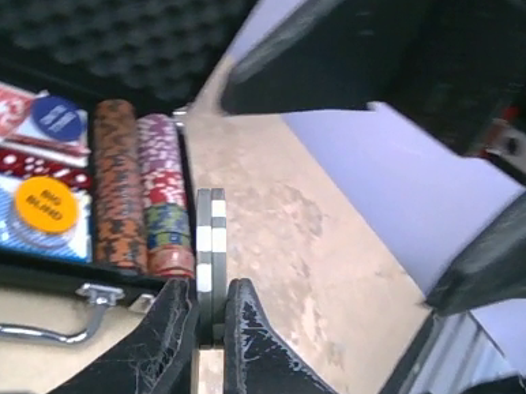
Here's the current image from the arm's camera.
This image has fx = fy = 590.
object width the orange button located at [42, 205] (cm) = 5
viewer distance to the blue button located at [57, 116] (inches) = 20
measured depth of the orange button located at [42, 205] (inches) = 17
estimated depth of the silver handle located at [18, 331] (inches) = 16
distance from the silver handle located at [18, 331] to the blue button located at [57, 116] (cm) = 19
